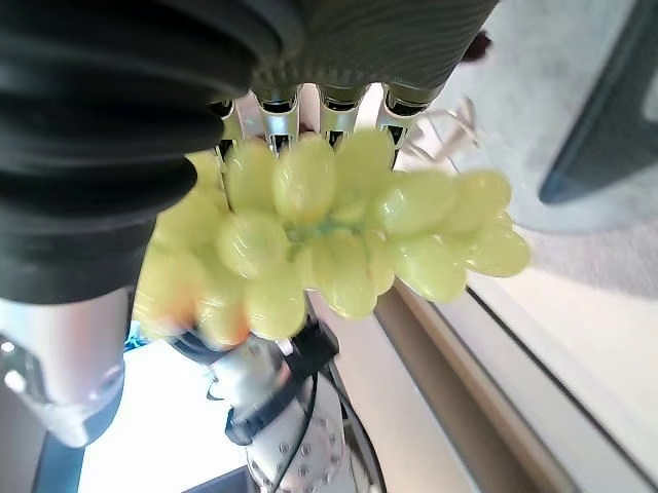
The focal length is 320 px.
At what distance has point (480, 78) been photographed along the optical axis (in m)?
0.644

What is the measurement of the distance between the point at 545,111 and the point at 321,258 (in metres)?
0.638

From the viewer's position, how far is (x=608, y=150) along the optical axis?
477 mm

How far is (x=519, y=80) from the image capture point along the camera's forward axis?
0.570m

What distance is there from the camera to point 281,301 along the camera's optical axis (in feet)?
0.330

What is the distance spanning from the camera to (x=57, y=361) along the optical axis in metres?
0.066

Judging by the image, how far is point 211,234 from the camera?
11.0cm

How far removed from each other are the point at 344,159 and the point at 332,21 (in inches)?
1.91

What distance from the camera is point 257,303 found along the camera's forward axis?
10.1 centimetres

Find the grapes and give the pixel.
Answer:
[329,236]

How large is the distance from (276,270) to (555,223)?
0.703 meters

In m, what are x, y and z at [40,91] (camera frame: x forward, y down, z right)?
(0.038, -0.020, -0.032)

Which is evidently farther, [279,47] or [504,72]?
[504,72]

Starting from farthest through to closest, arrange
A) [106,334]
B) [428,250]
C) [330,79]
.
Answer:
[428,250] > [330,79] > [106,334]

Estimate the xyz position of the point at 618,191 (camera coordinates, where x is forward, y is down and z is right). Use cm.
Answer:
(49.0, -10.8, 46.2)

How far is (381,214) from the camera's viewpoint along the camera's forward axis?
0.104m

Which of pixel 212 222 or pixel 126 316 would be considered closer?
pixel 126 316

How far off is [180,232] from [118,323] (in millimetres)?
42
